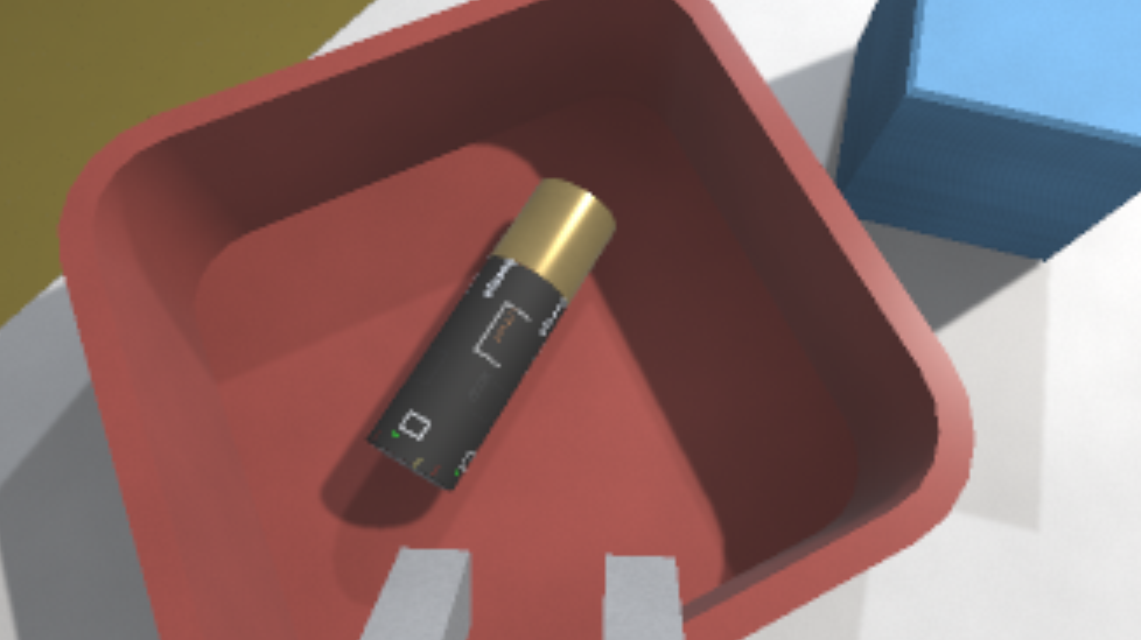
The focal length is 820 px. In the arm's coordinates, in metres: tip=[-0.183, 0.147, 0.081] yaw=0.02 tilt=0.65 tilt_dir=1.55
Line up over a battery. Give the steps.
Battery: at (495, 333)
Where the gripper would land if it went straight down: (551, 587)
Offset right in the picture ≈ -0.014 m
Offset up in the picture ≈ 0.048 m
Picture right, in the arm's axes = (cos(yaw), sin(yaw)) = (cos(0.02), sin(0.02)) = (1.000, 0.020)
Picture up, in the arm's axes = (-sin(yaw), cos(yaw)) = (-0.020, 1.000)
Move = offset right × picture right + offset up × picture up = -0.014 × (1.000, 0.020) + 0.048 × (-0.020, 1.000) = (-0.015, 0.048) m
Target = tip + move = (-0.183, 0.147) + (-0.015, 0.048) = (-0.198, 0.195) m
Length of the move = √((-0.015)² + 0.048²) = 0.050 m
Lined up before moving (within 0.02 m)? 0.050 ≥ 0.02, so no
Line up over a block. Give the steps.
Block: at (1016, 78)
Where the gripper would land if it went straight down: (551, 587)
Offset right in the picture ≈ 0.087 m
Offset up in the picture ≈ 0.095 m
Picture right, in the arm's axes = (cos(yaw), sin(yaw)) = (cos(0.02), sin(0.02)) = (1.000, 0.020)
Picture up, in the arm's axes = (-sin(yaw), cos(yaw)) = (-0.020, 1.000)
Move = offset right × picture right + offset up × picture up = 0.087 × (1.000, 0.020) + 0.095 × (-0.020, 1.000) = (0.085, 0.097) m
Target = tip + move = (-0.183, 0.147) + (0.085, 0.097) = (-0.098, 0.244) m
Length of the move = √(0.085² + 0.097²) = 0.129 m
Lined up before moving (within 0.02 m)? 0.129 ≥ 0.02, so no
